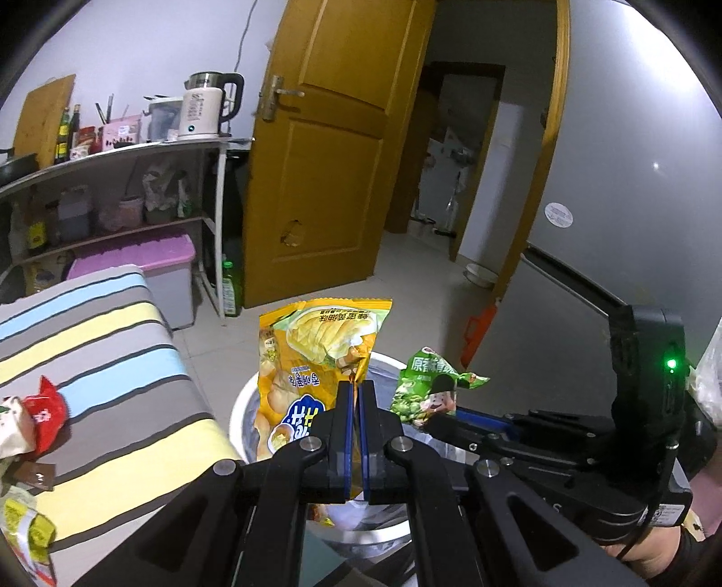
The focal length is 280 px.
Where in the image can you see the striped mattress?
(113,361)

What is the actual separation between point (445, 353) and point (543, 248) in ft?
2.766

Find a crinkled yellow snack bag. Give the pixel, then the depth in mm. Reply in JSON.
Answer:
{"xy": [312, 361], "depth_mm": 133}

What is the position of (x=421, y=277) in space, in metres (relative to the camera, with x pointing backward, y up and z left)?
(-1.941, 0.269, -0.456)

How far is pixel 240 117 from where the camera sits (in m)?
0.985

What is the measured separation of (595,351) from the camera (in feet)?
1.280

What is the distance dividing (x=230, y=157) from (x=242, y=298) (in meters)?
0.676

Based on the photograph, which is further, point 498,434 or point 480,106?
point 480,106

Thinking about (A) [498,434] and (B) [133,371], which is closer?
(A) [498,434]

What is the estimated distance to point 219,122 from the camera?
0.639 m

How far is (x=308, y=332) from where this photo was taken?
0.453ft

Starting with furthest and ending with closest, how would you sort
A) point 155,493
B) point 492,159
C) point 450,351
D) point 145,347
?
1. point 492,159
2. point 450,351
3. point 145,347
4. point 155,493

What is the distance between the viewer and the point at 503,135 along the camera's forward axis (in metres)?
1.706

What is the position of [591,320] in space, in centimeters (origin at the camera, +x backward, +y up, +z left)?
(-39.2, -0.9, -44.7)

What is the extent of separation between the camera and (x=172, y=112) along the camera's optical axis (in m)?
0.630

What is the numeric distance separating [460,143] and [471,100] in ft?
2.440

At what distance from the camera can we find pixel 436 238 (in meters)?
3.105

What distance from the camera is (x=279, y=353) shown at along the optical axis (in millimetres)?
144

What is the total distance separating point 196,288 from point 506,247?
7.613 ft
